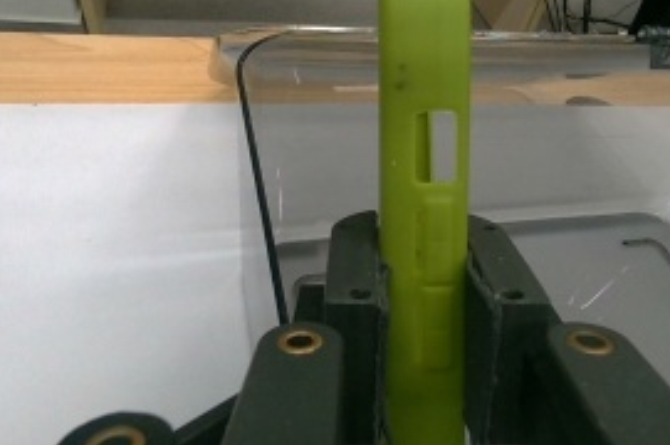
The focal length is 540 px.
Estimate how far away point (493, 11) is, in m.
1.709
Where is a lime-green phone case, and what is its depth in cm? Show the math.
Pixel: (426, 241)
Edges: (379, 236), (466, 236)
Size in pixels = 466 - 379 = 87 px
True size ~ 1.5 cm
Depth = focal length * true size / size in pixels = 540 * 1.5 / 87 = 9.3 cm
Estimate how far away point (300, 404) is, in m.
0.062
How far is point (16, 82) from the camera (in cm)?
29.8
